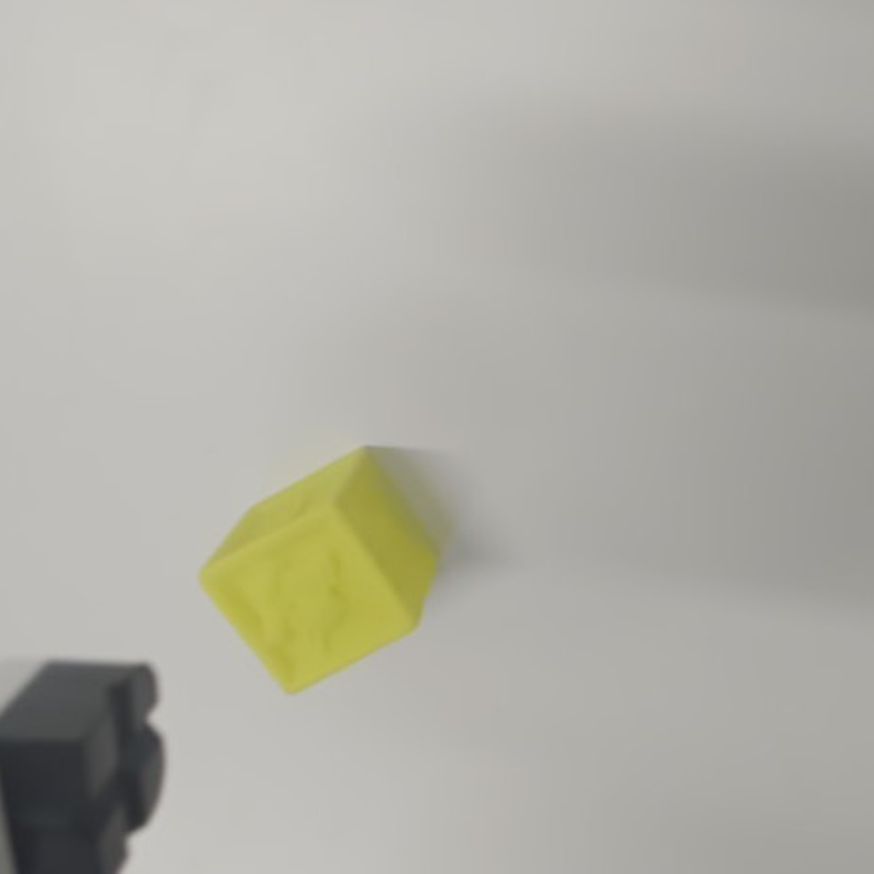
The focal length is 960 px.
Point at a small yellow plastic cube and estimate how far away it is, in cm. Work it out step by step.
Location: (322, 576)
Opposite edges: (238, 631), (412, 515)
Size in pixels = √((412 - 238)² + (631 - 515)²) = 209 px
Physical size ≈ 7.4 cm
Distance = focal length · physical size / size in pixels = 960 · 7.4 / 209 = 34.0 cm
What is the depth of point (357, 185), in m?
0.33
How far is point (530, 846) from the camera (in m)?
0.42
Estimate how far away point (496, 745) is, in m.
0.41
